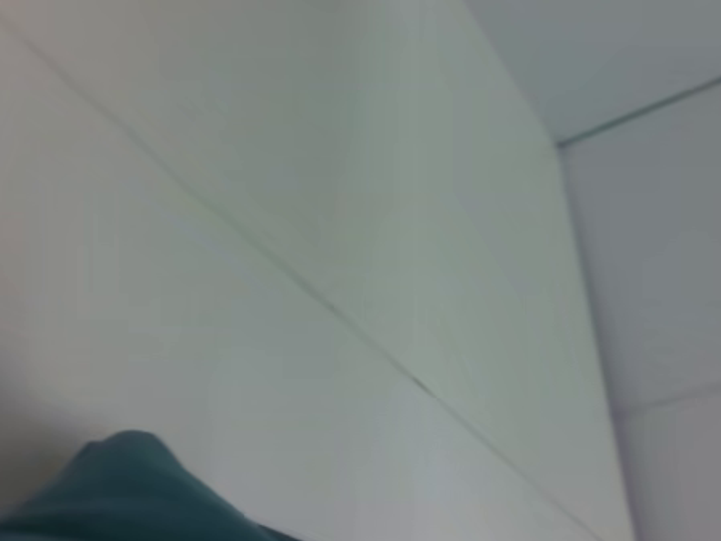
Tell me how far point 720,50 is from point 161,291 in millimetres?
948

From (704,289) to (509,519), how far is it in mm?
510

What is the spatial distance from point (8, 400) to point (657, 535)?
84.1cm

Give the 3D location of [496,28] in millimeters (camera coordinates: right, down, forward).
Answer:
(157, -281, 1143)

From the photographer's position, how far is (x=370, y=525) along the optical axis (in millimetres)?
528

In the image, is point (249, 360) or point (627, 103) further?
point (627, 103)

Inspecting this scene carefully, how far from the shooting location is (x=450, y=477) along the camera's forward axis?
646 mm

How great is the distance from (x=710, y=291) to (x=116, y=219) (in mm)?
851

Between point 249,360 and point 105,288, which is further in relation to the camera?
point 249,360

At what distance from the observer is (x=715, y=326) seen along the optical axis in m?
1.090

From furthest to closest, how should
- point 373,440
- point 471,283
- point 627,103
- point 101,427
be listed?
point 627,103, point 471,283, point 373,440, point 101,427

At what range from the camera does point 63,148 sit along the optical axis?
40.2 centimetres

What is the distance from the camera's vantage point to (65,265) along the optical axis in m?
0.380

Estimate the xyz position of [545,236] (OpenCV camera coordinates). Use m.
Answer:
(0.204, -0.037, 1.094)

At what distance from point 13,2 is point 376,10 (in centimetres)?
46.2

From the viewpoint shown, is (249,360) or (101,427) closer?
(101,427)

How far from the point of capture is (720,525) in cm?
99.5

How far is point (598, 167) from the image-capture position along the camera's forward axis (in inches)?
49.60

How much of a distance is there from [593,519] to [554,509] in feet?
0.350

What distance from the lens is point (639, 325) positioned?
1.137 meters

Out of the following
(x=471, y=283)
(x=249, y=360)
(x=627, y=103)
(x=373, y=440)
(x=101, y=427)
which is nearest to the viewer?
(x=101, y=427)

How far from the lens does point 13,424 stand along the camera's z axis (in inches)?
13.00

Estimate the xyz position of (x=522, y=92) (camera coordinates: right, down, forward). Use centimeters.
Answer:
(19.9, -22.0, 121.9)
